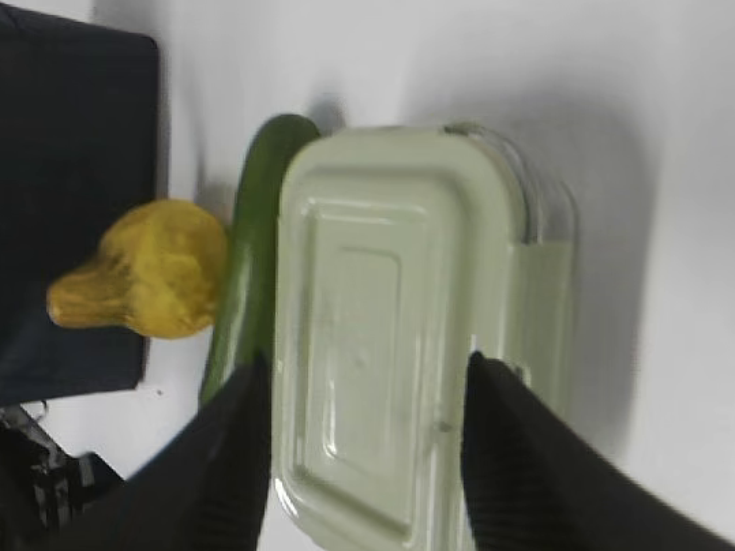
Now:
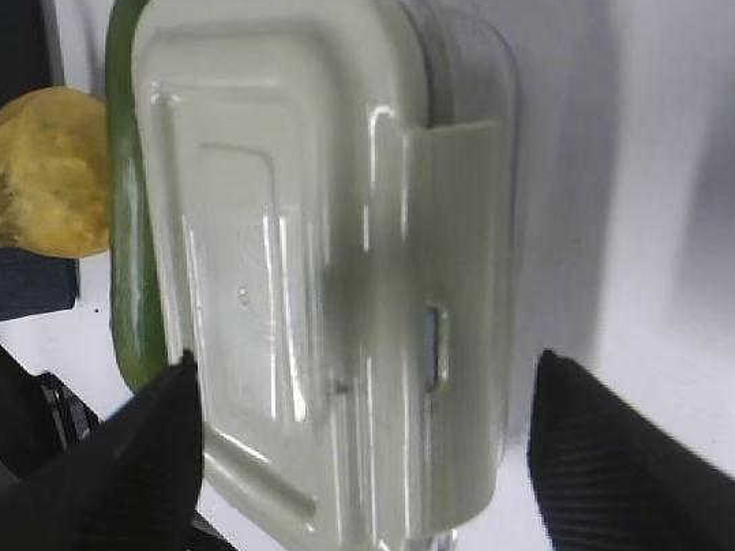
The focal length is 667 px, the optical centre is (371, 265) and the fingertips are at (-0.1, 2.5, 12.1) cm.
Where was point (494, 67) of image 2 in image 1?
[563, 209]
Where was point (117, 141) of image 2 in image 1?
[238, 243]
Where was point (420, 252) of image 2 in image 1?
[513, 329]
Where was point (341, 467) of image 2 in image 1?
[437, 493]
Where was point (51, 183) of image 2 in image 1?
[166, 274]
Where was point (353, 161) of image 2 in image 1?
[469, 263]
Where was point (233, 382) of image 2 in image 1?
[342, 432]
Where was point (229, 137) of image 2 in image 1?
[366, 242]
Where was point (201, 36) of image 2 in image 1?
[353, 172]
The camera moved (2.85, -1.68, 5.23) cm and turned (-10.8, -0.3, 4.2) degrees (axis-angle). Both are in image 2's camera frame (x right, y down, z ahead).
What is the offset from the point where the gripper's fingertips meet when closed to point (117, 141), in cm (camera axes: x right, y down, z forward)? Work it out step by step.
Same point in image 1: (238, 243)
Lens distortion: small
Corrected for the turn = (238, 243) rotated by (10.8, 0.3, -4.2) degrees = (233, 125)
Disparity in x = 233 - 117 = 116 px
Pixels from centre = 233 - 371 = -138 px
Depth = (focal length * move right - pixels from centre * move ahead) / disparity = (667 * 2.85 - (-138) * 5.23) / 116 = (1900.95 - (-721.74)) / 116 = 2622.69 / 116 = 22.6 cm
Right of the camera = (x - centre x) * depth / focal length = (117 - 371) * 22.6 / 667 = -8.6 cm
Down from the camera = (y - centre y) * depth / focal length = (141 - 265) * 22.6 / 667 = -4.2 cm
Offset = (right, down, depth) - fingertips = (-8.6, -4.2, 22.6) - (-0.1, 2.5, 12.1) = (-8.5, -6.7, 10.5) cm
Is that point where the fingertips would close? no
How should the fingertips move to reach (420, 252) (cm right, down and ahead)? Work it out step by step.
Same point in image 1: (513, 329)
Lens distortion: small
Corrected for the turn = (513, 329) rotated by (10.8, 0.3, -4.2) degrees = (517, 192)
Disparity in x = 517 - 420 = 97 px
Pixels from centre = 517 - 371 = 146 px
Depth = (focal length * move right - pixels from centre * move ahead) / disparity = (667 * 2.85 - 146 * 5.23) / 97 = (1900.95 - 763.58) / 97 = 1137.37 / 97 = 11.7 cm
Right of the camera = (x - centre x) * depth / focal length = (420 - 371) * 11.7 / 667 = 0.9 cm
Down from the camera = (y - centre y) * depth / focal length = (252 - 265) * 11.7 / 667 = -0.2 cm
Offset = (right, down, depth) - fingertips = (0.9, -0.2, 11.7) - (-0.1, 2.5, 12.1) = (1.0, -2.7, -0.4) cm
Is that point where the fingertips would close? no
